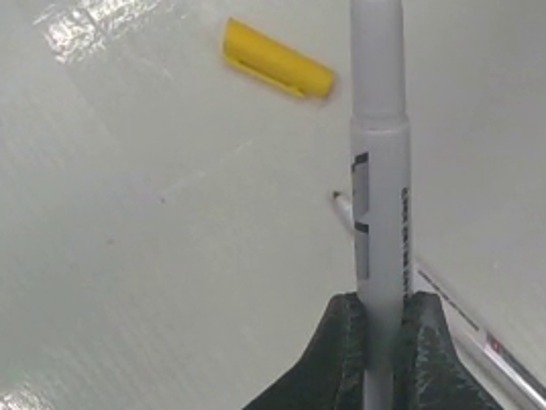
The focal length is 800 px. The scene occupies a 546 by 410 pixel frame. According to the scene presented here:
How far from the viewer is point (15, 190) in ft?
0.91

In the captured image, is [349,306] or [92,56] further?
[92,56]

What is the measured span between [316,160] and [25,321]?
4.25 inches

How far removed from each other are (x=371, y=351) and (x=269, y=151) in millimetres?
170

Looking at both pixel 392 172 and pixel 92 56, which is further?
pixel 92 56

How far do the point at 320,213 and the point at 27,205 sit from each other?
0.314ft

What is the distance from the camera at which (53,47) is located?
0.28 metres

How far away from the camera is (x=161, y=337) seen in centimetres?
27.6

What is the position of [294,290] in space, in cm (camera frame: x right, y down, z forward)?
(0.8, 3.0, 28.2)

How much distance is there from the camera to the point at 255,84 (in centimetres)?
28.9

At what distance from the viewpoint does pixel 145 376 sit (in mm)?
274

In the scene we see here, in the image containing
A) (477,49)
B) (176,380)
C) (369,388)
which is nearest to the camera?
(369,388)

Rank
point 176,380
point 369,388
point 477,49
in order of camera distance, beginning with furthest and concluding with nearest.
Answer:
1. point 477,49
2. point 176,380
3. point 369,388

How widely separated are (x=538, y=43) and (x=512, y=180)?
58 mm

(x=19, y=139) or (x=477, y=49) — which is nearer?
(x=19, y=139)

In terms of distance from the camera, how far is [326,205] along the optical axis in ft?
0.94

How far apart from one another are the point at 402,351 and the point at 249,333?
16.9cm

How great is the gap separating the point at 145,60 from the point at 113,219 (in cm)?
5.6

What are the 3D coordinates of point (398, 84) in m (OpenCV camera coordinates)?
(0.020, -0.019, 0.122)

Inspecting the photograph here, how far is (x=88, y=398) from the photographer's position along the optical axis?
27.1 cm

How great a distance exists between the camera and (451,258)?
0.29 meters

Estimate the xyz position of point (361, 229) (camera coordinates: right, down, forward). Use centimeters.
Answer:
(1.5, 0.4, 13.1)

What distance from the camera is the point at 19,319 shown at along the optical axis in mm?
273
